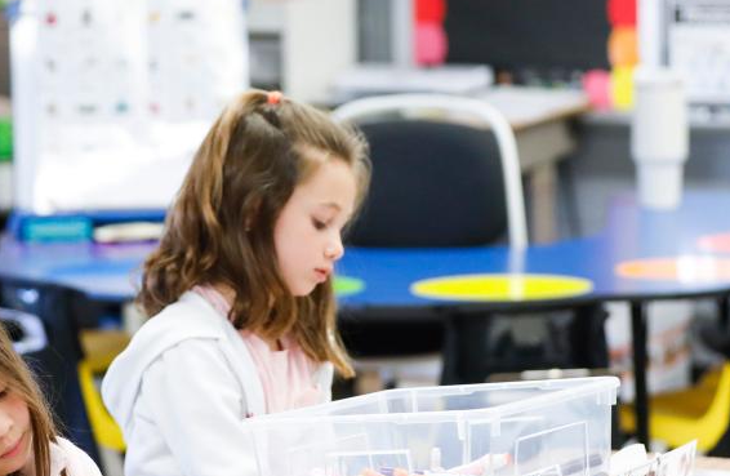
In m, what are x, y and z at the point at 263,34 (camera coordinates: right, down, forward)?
(-0.28, -0.56, 5.95)

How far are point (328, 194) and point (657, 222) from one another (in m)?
2.36

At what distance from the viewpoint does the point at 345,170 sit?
8.50 feet

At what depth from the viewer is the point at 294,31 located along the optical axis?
589 cm

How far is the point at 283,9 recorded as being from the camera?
587 cm

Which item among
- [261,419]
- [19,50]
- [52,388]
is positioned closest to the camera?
[261,419]

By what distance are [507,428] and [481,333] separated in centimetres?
187

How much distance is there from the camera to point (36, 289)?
4162 millimetres

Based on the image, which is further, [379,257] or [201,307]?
[379,257]

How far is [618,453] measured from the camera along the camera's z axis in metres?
2.19

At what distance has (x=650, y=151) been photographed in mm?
5067

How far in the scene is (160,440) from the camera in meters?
2.51

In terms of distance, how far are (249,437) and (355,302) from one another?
1.48 m

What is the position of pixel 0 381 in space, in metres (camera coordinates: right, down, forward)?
(-0.34, 0.13, 2.00)

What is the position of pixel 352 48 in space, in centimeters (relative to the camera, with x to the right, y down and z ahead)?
(-4, -56, 628)

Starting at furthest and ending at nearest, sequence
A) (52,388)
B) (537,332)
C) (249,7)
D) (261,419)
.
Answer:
(249,7), (537,332), (52,388), (261,419)

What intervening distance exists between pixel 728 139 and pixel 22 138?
6.91ft

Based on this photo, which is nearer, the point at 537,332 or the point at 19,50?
the point at 537,332

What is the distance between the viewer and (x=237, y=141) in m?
2.56

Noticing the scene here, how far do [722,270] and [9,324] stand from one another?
1388 millimetres

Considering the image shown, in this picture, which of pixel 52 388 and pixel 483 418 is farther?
pixel 52 388

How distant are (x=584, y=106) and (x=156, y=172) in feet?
5.52

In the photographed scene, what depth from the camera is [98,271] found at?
14.0 ft
